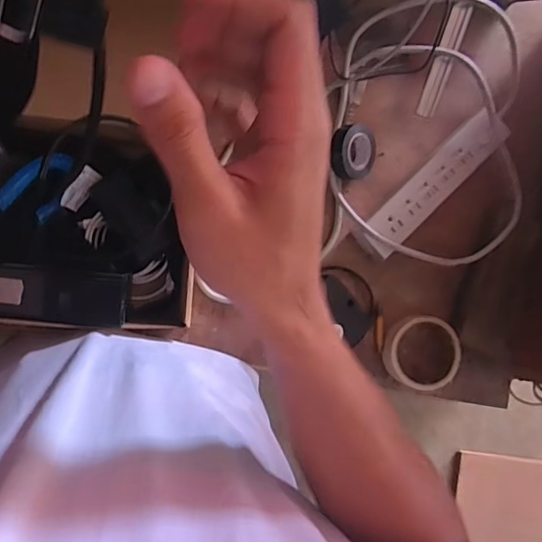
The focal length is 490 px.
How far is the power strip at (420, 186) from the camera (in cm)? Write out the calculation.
Edge pixels: (362, 247), (490, 122)
True span ≈ 22.2 cm
Apparent span = √((490 − 362)² + (247 − 122)²) = 179 px
Distance from the camera = focal length × true span / apparent span = 490 × 22.2 / 179 = 60.8 cm
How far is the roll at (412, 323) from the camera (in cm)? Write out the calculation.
Edge pixels: (381, 354), (462, 354)
True span ≈ 9.7 cm
Apparent span = 462 − 381 = 81 px
Distance from the camera = focal length × true span / apparent span = 490 × 9.7 / 81 = 58.7 cm
